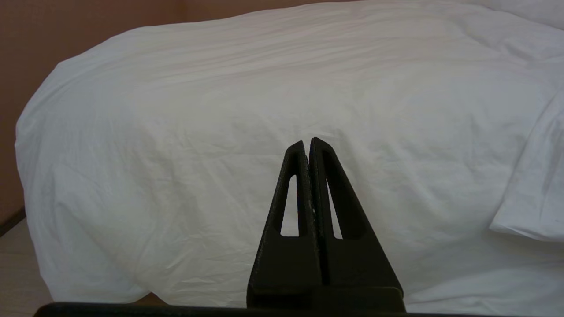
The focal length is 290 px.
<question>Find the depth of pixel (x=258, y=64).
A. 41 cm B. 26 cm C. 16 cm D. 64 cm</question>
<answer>D</answer>
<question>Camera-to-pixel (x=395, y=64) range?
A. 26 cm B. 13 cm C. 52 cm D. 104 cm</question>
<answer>C</answer>
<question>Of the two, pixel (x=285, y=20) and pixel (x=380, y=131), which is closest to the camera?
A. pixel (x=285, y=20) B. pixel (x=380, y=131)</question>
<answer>B</answer>
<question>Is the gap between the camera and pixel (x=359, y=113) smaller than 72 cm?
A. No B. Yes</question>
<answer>B</answer>
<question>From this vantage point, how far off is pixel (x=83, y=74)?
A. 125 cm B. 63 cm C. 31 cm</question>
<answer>B</answer>
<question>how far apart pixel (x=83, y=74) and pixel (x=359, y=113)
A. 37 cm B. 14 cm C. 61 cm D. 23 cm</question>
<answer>C</answer>
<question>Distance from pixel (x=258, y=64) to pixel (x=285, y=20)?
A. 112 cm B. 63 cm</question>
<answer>B</answer>
